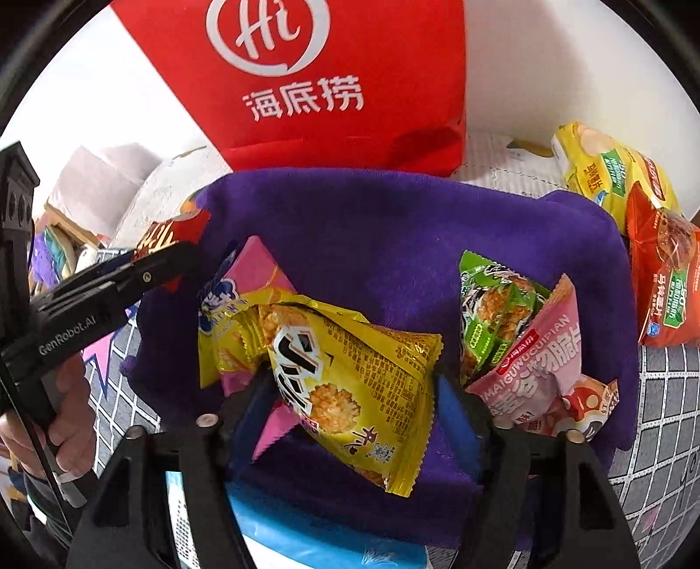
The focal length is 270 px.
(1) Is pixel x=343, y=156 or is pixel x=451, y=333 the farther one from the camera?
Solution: Pixel x=343, y=156 is farther.
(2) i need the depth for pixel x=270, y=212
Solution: Close to 0.202 metres.
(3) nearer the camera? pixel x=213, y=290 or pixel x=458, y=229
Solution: Pixel x=213, y=290 is closer.
